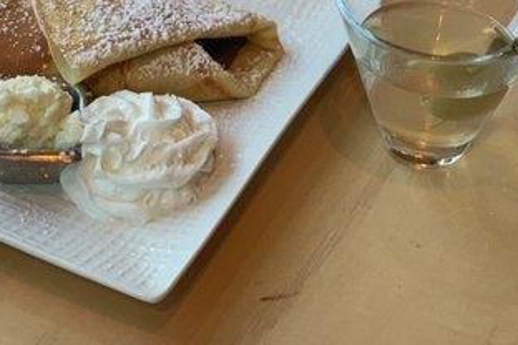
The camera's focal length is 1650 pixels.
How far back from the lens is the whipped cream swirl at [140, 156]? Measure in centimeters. 79.6 cm
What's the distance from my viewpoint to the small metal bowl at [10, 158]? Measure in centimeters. 79.5 cm
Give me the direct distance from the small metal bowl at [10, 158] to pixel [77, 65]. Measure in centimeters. 7.1 cm
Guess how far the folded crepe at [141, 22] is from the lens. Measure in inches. 34.2 in
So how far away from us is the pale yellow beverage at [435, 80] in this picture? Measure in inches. 31.7 in
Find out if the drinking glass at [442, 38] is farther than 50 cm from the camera yep
